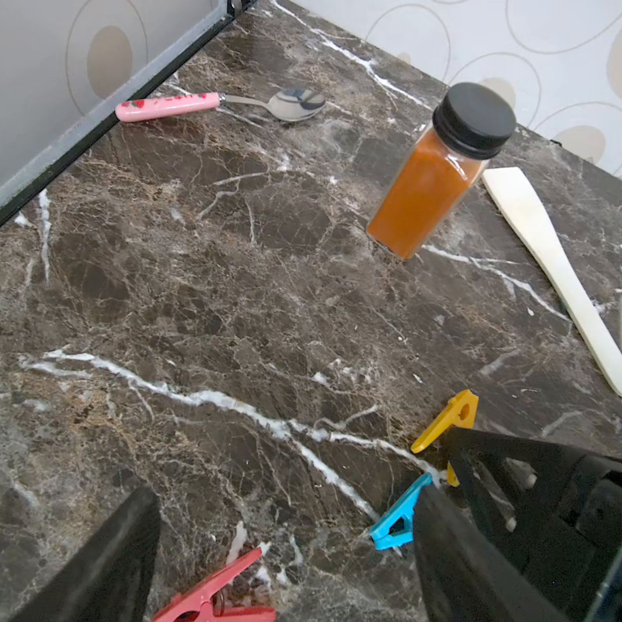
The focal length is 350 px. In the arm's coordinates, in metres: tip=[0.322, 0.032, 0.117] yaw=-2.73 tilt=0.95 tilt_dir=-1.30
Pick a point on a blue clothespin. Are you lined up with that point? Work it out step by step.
Blue clothespin: pixel (403, 519)
Spot straight below the gripper: (245, 503)
Offset right in the picture ≈ 0.090 m
Offset up in the picture ≈ -0.009 m
Picture right, in the arm's axes = (cos(yaw), sin(yaw)) = (cos(-2.73), sin(-2.73)) = (-0.916, -0.400)
Picture up, in the arm's axes = (-sin(yaw), cos(yaw)) = (0.400, -0.916)
Move = offset right × picture right + offset up × picture up = 0.090 × (-0.916, -0.400) + (-0.009) × (0.400, -0.916) = (-0.086, -0.028) m
New position = tip + move = (0.322, 0.032) + (-0.086, -0.028) = (0.236, 0.004) m
Length of the move = √((-0.086)² + (-0.028)²) = 0.090 m
Lined up (within 0.02 m)? 0.090 ≥ 0.02, so no
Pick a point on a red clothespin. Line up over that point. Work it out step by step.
Red clothespin: pixel (216, 598)
Spot straight below the gripper: (245, 503)
Offset right in the picture ≈ -0.012 m
Offset up in the picture ≈ -0.040 m
Picture right, in the arm's axes = (cos(yaw), sin(yaw)) = (cos(-2.73), sin(-2.73)) = (-0.916, -0.400)
Picture up, in the arm's axes = (-sin(yaw), cos(yaw)) = (0.400, -0.916)
Move = offset right × picture right + offset up × picture up = -0.012 × (-0.916, -0.400) + (-0.040) × (0.400, -0.916) = (-0.005, 0.041) m
New position = tip + move = (0.322, 0.032) + (-0.005, 0.041) = (0.317, 0.073) m
Length of the move = √((-0.005)² + 0.041²) = 0.041 m
Lined up already (within 0.02 m)? 0.041 ≥ 0.02, so no
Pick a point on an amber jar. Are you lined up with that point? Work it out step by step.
Amber jar: pixel (431, 188)
Spot straight below the gripper: (245, 503)
Offset right in the picture ≈ 0.102 m
Offset up in the picture ≈ 0.163 m
Picture right, in the arm's axes = (cos(yaw), sin(yaw)) = (cos(-2.73), sin(-2.73)) = (-0.916, -0.400)
Picture up, in the arm's axes = (-sin(yaw), cos(yaw)) = (0.400, -0.916)
Move = offset right × picture right + offset up × picture up = 0.102 × (-0.916, -0.400) + 0.163 × (0.400, -0.916) = (-0.028, -0.190) m
New position = tip + move = (0.322, 0.032) + (-0.028, -0.190) = (0.294, -0.158) m
Length of the move = √((-0.028)² + (-0.190)²) = 0.192 m
Lined up (within 0.02 m)? 0.192 ≥ 0.02, so no
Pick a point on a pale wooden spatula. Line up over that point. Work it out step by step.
Pale wooden spatula: pixel (555, 269)
Spot straight below the gripper: (245, 503)
Offset right in the picture ≈ 0.256 m
Offset up in the picture ≈ 0.164 m
Picture right, in the arm's axes = (cos(yaw), sin(yaw)) = (cos(-2.73), sin(-2.73)) = (-0.916, -0.400)
Picture up, in the arm's axes = (-sin(yaw), cos(yaw)) = (0.400, -0.916)
Move = offset right × picture right + offset up × picture up = 0.256 × (-0.916, -0.400) + 0.164 × (0.400, -0.916) = (-0.169, -0.253) m
New position = tip + move = (0.322, 0.032) + (-0.169, -0.253) = (0.153, -0.221) m
Length of the move = √((-0.169)² + (-0.253)²) = 0.304 m
Lined up already (within 0.02 m)? 0.304 ≥ 0.02, so no
